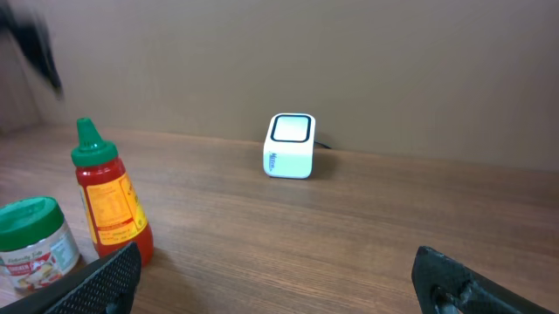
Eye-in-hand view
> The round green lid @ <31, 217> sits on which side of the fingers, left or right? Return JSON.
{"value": "left"}
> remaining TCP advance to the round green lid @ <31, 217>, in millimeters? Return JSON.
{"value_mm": 169}
